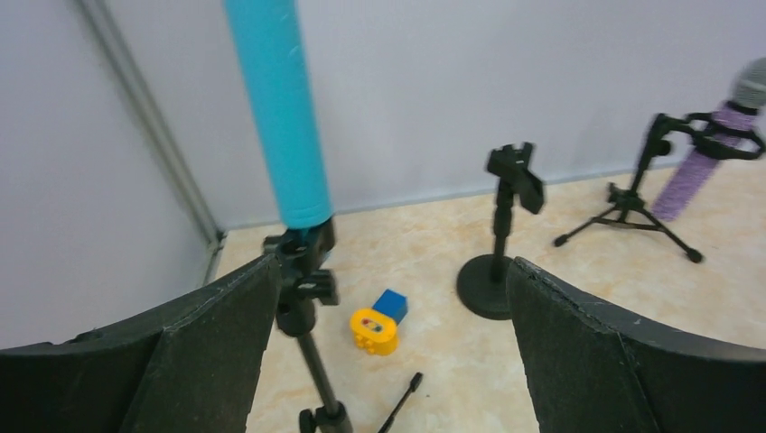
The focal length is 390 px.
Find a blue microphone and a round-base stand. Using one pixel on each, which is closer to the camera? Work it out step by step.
Blue microphone: at (264, 24), depth: about 17.4 cm
Round-base stand: at (482, 293), depth: about 53.0 cm
Depths: 17.4 < 53.0
Closer: blue microphone
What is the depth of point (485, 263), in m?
0.57
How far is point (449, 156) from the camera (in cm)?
70.6
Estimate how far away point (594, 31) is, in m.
0.59
